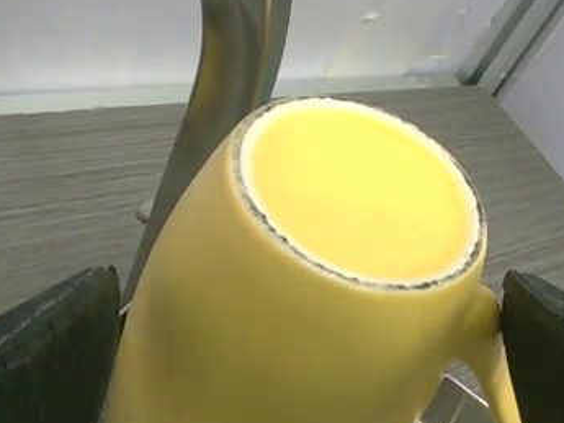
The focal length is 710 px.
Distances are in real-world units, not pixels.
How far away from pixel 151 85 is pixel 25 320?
293mm

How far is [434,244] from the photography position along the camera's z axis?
14.3 cm

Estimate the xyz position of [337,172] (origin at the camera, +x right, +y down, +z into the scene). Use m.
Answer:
(0.012, -0.009, 0.153)

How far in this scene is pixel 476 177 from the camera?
43.2 cm

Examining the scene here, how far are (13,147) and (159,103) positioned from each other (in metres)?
0.088

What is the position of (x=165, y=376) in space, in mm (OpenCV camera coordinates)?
(-25, 36, 156)

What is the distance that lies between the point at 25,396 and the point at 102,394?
0.121 feet

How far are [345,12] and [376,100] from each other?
0.059 m

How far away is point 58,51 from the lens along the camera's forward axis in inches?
14.11

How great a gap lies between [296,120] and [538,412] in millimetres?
77

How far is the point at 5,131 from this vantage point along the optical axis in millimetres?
326

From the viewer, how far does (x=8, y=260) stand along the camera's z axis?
0.284 metres

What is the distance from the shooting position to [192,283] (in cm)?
14.4

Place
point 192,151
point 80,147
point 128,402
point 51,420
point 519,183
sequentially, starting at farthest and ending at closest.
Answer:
point 519,183
point 80,147
point 192,151
point 128,402
point 51,420

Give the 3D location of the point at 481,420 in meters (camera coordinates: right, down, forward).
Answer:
(0.066, 0.068, 0.228)

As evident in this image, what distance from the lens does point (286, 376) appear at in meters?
0.137

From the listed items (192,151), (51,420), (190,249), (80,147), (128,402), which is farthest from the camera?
(80,147)

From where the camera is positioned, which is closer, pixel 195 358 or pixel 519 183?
pixel 195 358

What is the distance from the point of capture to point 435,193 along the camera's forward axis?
0.153m

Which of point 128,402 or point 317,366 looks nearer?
point 317,366

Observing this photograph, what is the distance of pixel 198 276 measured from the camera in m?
0.143

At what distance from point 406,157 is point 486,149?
0.319 metres

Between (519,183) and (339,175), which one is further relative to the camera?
(519,183)
